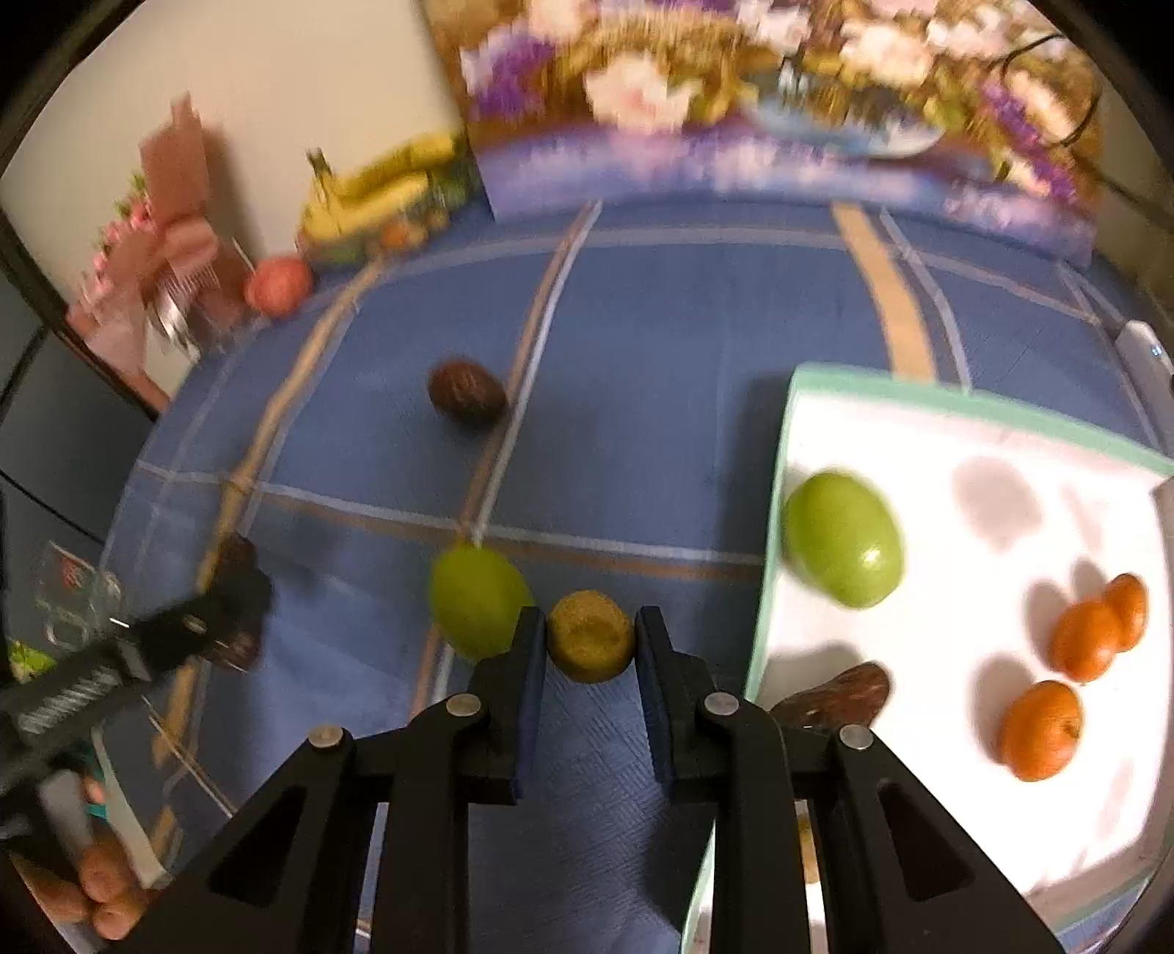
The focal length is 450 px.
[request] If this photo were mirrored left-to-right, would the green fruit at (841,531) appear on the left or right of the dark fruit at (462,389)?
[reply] Left.
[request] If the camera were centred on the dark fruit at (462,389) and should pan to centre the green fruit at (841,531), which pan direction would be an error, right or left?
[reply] Left.
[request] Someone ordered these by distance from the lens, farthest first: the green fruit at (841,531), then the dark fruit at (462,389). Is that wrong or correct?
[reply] Wrong.
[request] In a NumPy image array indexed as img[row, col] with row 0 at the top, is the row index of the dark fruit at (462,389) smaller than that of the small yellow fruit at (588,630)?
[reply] Yes.
